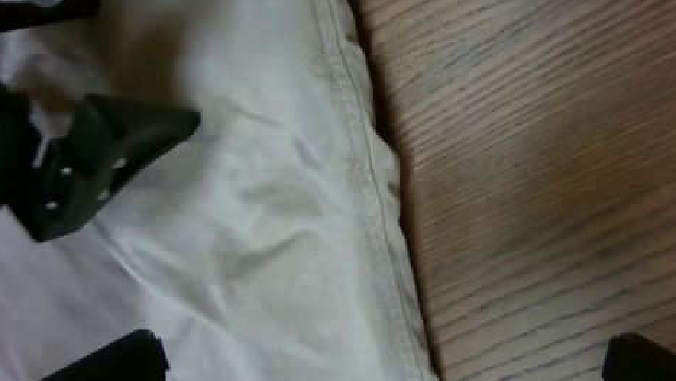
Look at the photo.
Between the surface at column 104, row 332 and the surface at column 501, row 260, the more distant from the lens is the surface at column 104, row 332.
In the comparison between the surface at column 254, row 29 and the surface at column 644, row 216, the closer to the camera is the surface at column 644, row 216.
The camera depth at the surface at column 582, row 128 is 19.9 centimeters.
The photo places the surface at column 353, row 16 at a depth of 22.7 centimeters.
As the crow flies, the surface at column 582, row 128 to the surface at column 501, row 260 is 7.2 centimeters.
The range from the camera to the surface at column 330, row 220 is 25.0 centimeters.
The 3D distance between the surface at column 104, row 332 and the surface at column 330, row 220 comes to 18.0 centimeters.
